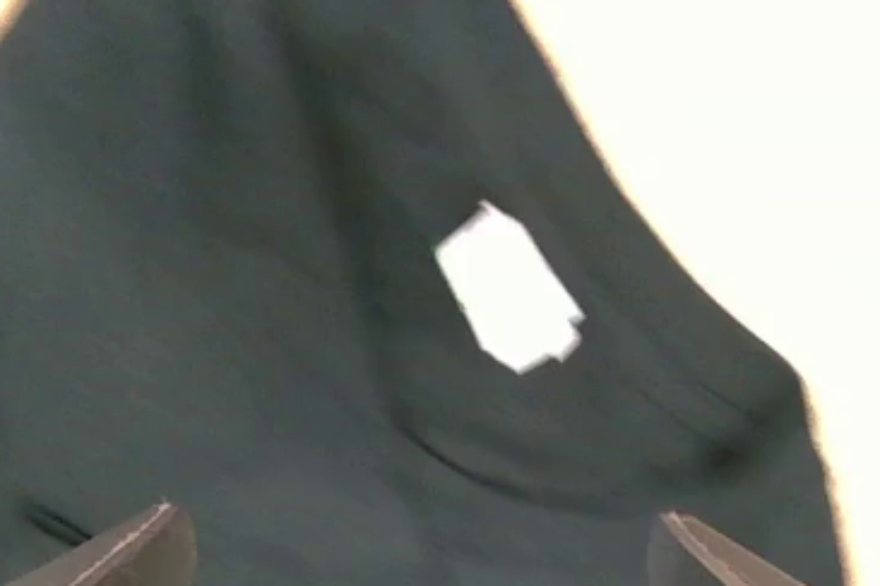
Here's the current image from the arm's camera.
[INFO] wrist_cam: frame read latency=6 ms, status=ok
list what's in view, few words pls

dark fabric, white patch, pale background, two gripper fingertips

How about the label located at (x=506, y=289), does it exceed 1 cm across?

yes

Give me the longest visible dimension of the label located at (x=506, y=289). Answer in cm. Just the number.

4

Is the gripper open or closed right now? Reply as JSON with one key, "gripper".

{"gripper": "open"}

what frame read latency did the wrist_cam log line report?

The log reported a frame read latency of 6 ms.

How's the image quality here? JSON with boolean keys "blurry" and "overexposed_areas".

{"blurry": true, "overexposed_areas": true}

